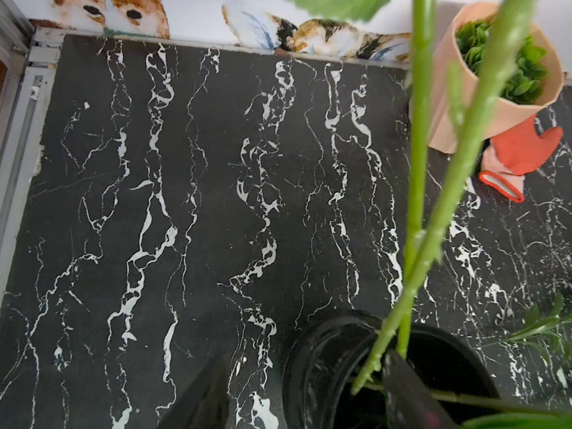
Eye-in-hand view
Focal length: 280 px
How far apart are the jaw tips and the red glove at pixel (517, 151)?
=> 436 mm
If I'm the end effector, what's the offset to the tan pot at pixel (508, 113) from my fingertips?
=> right 204 mm, up 39 mm, forward 234 mm
